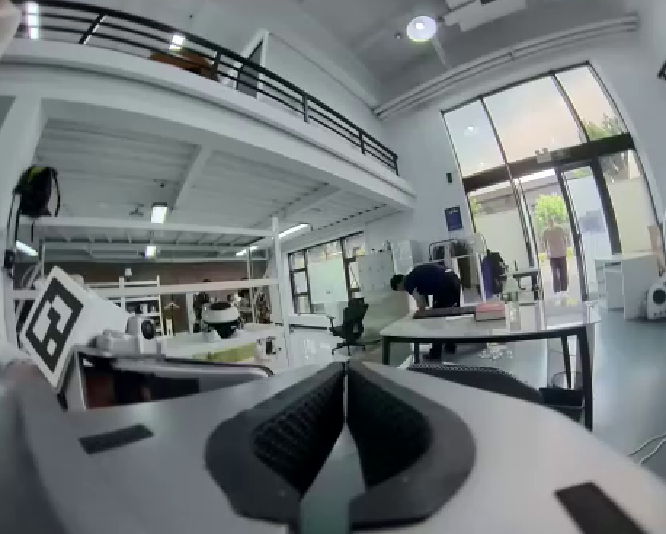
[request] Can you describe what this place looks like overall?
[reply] It is a bright, high-ceilinged workspace with a railed mezzanine on the left and tall glass windows and doors on the right. Tables, an office chair and various pieces of equipment are spread around the room. One person in dark clothes is bending over near a table, and another is standing by the glass entrance.
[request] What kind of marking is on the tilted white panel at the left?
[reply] A black-and-white square fiducial marker
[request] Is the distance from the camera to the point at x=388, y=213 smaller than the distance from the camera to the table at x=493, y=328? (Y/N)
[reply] N.
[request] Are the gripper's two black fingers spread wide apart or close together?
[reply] Their tips are close together, so the gripper looks closed or nearly closed.
